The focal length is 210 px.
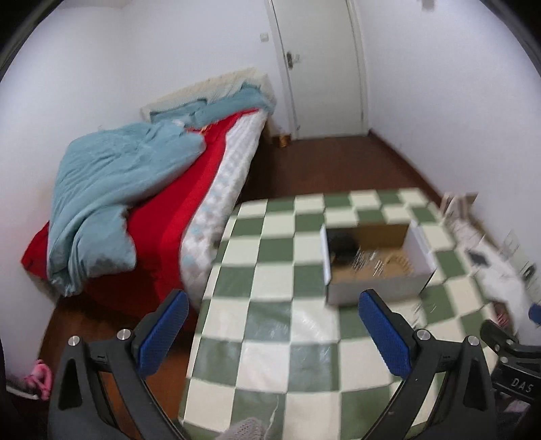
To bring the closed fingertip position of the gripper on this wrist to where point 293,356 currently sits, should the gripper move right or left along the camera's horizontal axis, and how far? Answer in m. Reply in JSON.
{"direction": "right", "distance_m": 0.031}

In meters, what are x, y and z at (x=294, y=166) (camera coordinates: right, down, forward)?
(0.190, -0.536, 1.684)

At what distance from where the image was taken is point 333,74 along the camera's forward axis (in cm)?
164.2

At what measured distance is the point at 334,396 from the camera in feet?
0.662

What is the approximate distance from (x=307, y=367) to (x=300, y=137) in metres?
2.323

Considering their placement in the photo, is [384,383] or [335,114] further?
[335,114]

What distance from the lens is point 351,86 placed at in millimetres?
1708

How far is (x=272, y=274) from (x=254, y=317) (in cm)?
9.2

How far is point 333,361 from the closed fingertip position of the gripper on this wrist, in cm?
20.8

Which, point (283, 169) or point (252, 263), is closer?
point (252, 263)

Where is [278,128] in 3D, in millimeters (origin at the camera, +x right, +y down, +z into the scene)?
(71, -1125, 2123)

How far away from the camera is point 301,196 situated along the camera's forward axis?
1332mm

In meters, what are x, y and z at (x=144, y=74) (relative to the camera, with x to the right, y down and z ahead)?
(-1.502, -1.831, 1.580)

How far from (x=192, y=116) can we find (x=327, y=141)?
4.697ft

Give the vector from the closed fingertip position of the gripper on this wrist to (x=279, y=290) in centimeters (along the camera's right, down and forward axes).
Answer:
(1.3, 7.2, 22.2)

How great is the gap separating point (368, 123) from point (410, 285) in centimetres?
233.0

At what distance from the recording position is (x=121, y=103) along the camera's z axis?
5.838 ft

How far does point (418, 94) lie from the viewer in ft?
2.985

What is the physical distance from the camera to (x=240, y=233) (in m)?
0.483

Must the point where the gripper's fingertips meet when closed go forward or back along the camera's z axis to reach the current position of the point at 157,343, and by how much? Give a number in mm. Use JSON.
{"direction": "back", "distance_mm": 62}

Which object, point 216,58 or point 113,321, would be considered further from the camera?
point 216,58

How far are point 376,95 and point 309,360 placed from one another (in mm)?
2258

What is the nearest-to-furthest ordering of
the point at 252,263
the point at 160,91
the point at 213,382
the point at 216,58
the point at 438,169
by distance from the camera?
1. the point at 213,382
2. the point at 252,263
3. the point at 438,169
4. the point at 216,58
5. the point at 160,91

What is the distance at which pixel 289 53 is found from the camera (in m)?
1.521

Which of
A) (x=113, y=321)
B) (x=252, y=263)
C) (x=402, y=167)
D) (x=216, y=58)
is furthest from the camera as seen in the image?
(x=216, y=58)

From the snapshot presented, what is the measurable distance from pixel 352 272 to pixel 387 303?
3.47 inches

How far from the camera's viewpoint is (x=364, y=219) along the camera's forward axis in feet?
1.461
